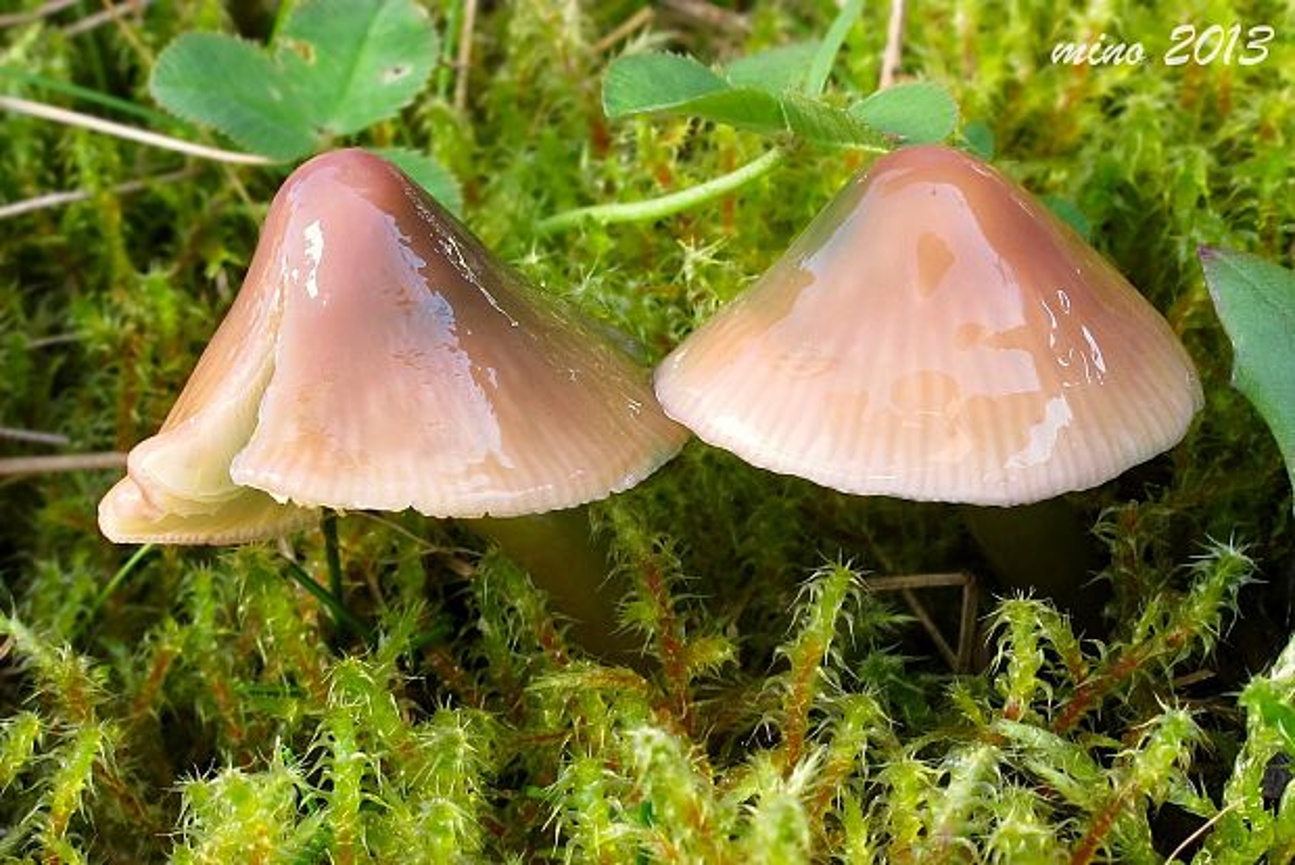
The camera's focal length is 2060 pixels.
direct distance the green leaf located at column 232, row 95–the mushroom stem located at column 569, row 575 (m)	0.042
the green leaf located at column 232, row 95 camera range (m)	0.139
